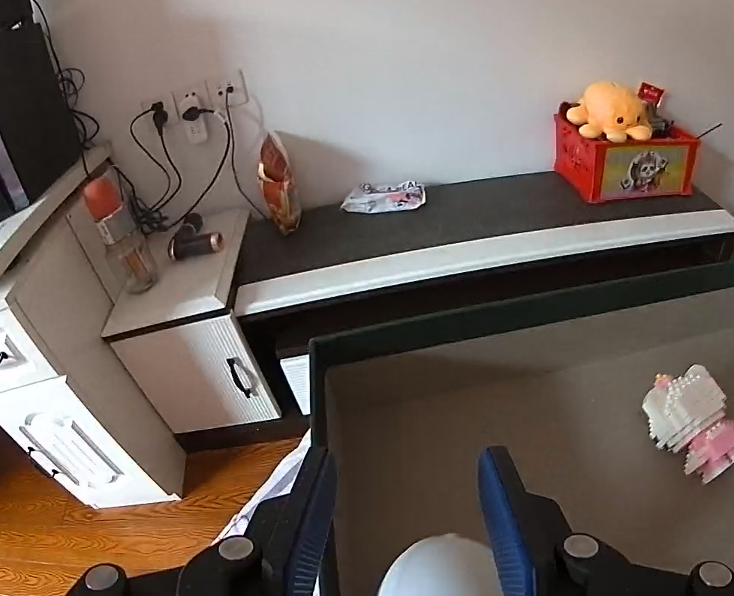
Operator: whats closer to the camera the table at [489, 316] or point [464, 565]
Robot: point [464, 565]
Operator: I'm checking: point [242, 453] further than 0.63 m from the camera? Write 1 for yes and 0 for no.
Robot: 1
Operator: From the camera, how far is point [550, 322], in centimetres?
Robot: 21.3
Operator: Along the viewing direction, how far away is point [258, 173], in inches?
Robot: 38.7
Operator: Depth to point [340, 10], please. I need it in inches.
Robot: 34.7
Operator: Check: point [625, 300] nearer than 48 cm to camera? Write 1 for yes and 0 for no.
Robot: 1
